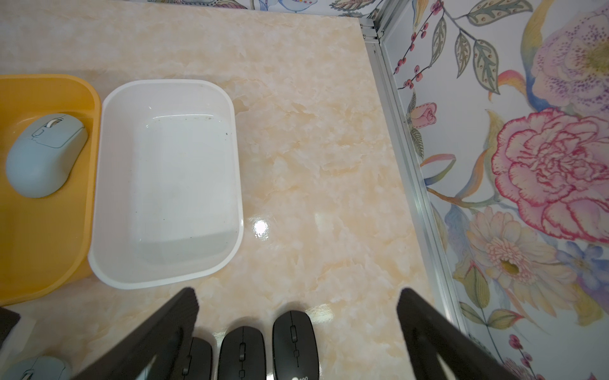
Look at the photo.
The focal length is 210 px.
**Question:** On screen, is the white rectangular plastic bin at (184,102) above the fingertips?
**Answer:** Yes.

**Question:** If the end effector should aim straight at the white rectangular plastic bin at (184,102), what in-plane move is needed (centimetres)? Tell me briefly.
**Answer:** You'd go 17.8 centimetres left and 4.5 centimetres up.

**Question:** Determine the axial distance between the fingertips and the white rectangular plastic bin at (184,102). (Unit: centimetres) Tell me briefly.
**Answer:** Around 28.1 centimetres forward.

